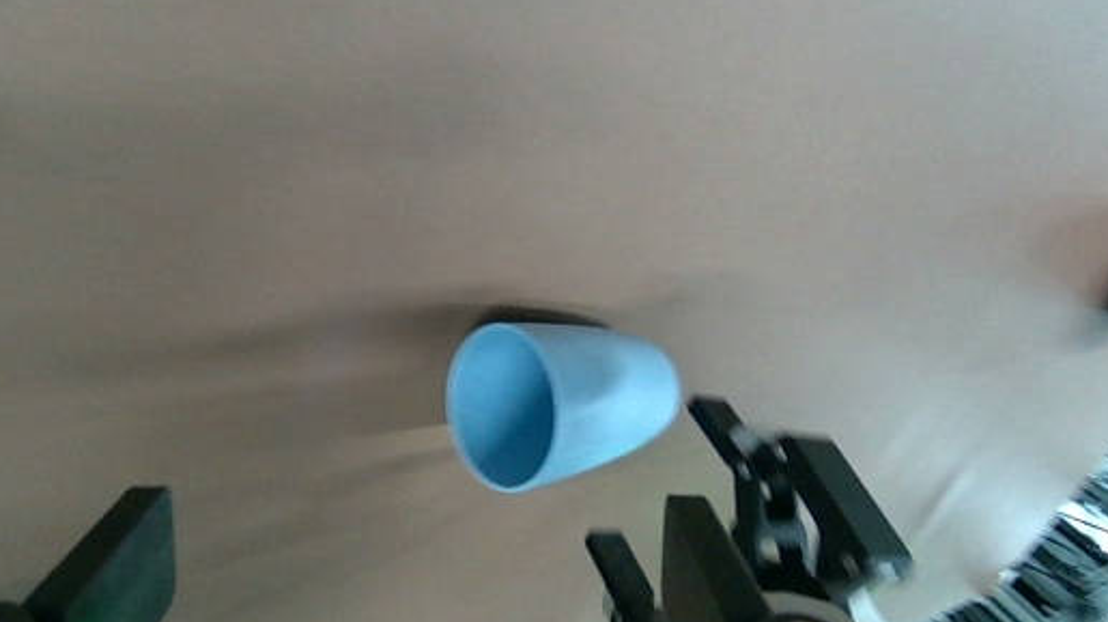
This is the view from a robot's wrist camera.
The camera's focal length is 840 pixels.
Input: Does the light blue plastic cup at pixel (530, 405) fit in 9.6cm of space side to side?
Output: Yes
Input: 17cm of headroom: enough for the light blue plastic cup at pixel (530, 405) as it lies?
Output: Yes
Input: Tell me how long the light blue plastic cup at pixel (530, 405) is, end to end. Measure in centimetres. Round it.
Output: 12
